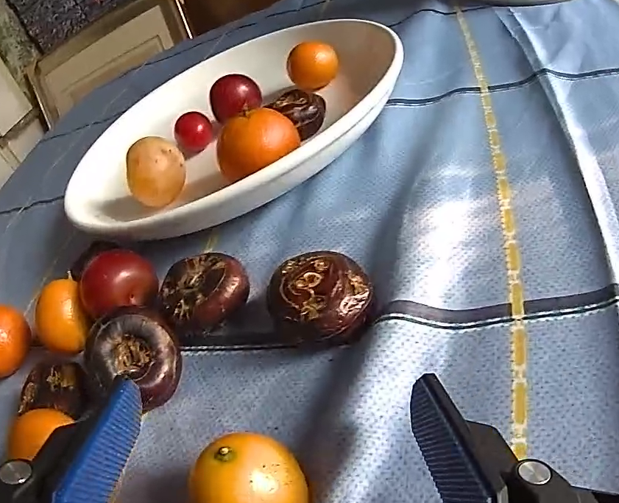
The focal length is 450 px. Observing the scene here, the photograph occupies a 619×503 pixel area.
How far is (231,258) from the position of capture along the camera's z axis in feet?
0.663

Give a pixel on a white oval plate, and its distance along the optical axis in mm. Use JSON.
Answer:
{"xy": [370, 56], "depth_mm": 299}

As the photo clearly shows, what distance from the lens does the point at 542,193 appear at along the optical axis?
0.601ft

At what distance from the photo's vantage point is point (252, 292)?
0.209 meters

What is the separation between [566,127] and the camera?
206 mm

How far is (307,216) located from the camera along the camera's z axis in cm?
23.0

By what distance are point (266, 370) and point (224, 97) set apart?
20.4 centimetres

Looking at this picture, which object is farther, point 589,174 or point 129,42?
point 129,42

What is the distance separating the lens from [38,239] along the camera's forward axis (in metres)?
0.360

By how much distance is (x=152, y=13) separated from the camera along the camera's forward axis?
3.678 feet

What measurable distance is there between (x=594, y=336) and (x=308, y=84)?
0.827ft

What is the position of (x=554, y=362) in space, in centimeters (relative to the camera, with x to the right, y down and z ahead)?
(8.2, 3.6, 13.2)

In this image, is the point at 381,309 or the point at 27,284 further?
the point at 27,284

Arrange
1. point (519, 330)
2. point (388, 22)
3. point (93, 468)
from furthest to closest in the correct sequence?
point (388, 22), point (519, 330), point (93, 468)

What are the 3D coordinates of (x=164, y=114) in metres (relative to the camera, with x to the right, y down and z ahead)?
(-0.129, -0.125, 0.382)

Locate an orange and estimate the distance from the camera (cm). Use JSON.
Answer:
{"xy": [247, 491], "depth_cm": 11.1}

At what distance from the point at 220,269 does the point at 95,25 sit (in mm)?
1387

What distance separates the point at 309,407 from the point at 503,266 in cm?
9.1

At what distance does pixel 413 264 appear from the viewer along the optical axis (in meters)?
0.176
